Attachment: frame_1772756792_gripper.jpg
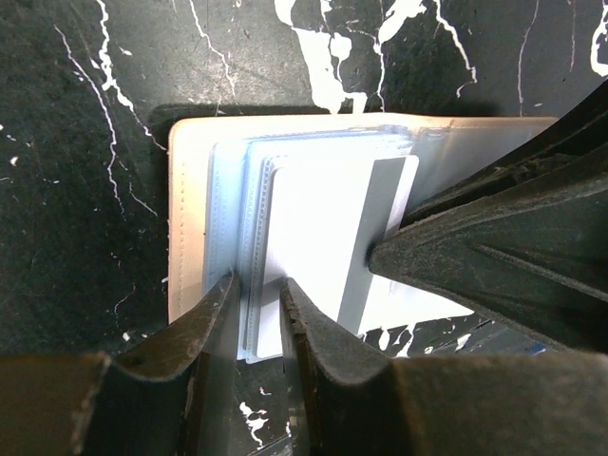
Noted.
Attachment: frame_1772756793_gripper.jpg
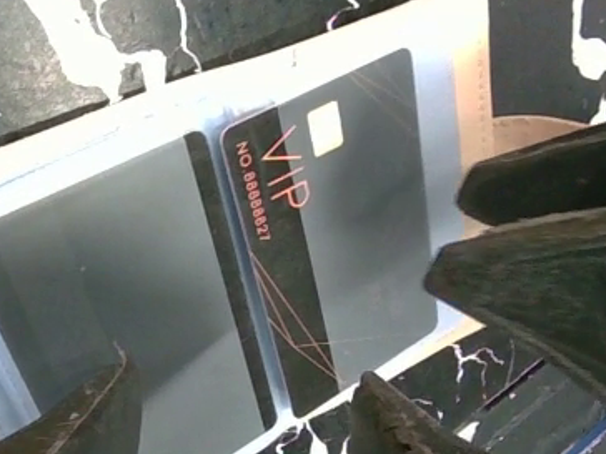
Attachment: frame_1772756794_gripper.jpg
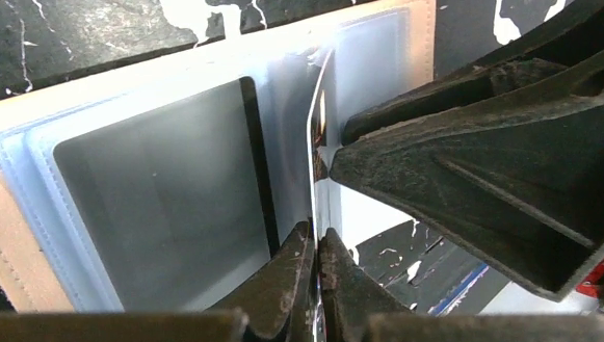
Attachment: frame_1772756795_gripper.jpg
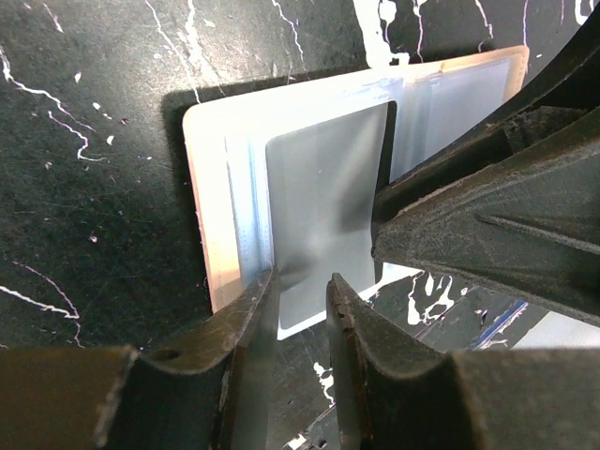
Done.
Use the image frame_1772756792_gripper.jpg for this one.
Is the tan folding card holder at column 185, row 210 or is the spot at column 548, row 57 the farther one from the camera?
The spot at column 548, row 57
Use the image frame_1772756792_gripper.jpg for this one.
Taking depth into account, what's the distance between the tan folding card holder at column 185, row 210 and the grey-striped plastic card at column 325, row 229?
2 inches
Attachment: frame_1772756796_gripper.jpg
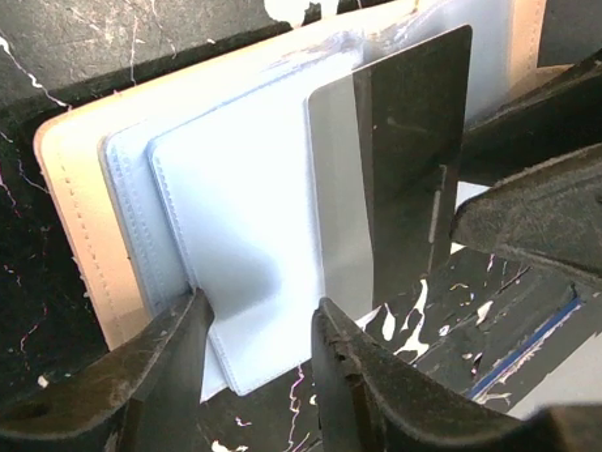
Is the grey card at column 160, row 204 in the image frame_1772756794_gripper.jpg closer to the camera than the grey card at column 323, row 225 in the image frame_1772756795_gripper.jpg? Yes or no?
Yes
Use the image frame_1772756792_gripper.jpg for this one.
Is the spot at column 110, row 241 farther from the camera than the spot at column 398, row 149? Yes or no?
No
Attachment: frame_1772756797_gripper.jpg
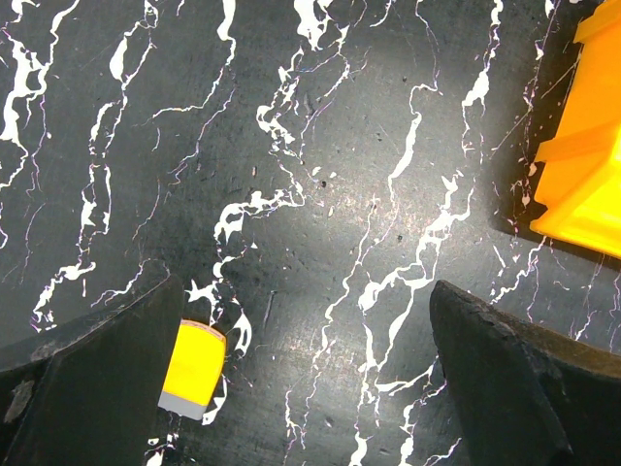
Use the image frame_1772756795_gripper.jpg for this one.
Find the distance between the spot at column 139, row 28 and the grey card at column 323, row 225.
3 inches
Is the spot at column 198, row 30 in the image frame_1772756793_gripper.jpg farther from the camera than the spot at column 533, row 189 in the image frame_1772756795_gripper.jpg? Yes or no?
Yes
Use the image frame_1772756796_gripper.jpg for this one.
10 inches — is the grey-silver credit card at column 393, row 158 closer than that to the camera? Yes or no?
Yes
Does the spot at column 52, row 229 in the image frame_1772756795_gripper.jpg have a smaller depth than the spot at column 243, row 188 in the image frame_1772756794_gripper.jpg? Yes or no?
Yes
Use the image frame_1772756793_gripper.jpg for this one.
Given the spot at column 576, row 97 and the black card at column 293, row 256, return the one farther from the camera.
The spot at column 576, row 97
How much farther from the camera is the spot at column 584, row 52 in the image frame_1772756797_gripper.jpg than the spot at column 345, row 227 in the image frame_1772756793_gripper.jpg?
4 inches
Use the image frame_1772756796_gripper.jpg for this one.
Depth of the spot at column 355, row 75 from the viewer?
6 inches
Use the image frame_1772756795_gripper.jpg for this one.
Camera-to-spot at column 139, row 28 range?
4 inches
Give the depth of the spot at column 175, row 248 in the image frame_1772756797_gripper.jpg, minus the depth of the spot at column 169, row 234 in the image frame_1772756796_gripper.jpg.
6 inches
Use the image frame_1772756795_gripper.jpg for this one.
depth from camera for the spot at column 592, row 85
5 inches
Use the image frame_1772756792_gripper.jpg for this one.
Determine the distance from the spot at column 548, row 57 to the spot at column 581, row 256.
4 inches
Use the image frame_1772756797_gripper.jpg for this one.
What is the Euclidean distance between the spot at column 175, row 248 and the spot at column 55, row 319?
3 inches
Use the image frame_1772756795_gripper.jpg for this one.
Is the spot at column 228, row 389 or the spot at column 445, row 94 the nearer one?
The spot at column 228, row 389
